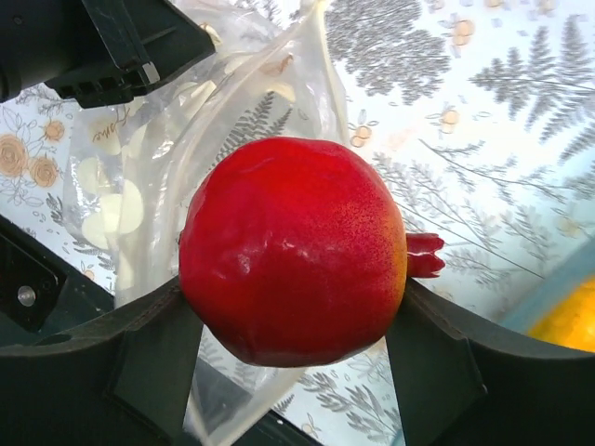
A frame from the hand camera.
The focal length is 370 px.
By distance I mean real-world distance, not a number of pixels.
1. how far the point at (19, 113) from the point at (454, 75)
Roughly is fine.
37 cm
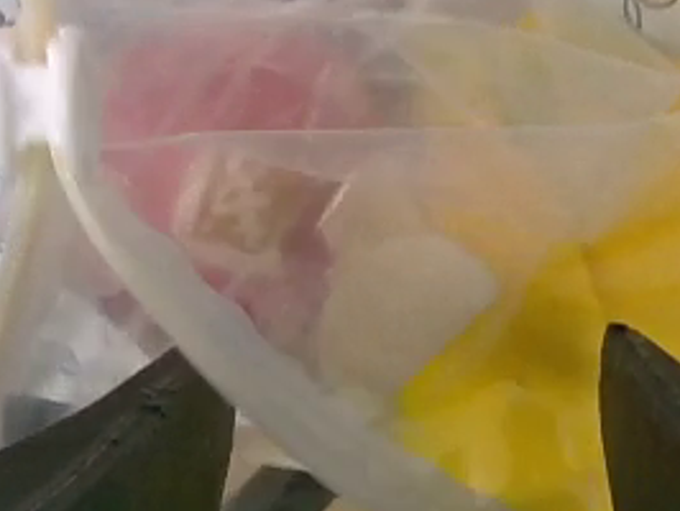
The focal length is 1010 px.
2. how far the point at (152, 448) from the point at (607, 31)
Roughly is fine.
14 cm
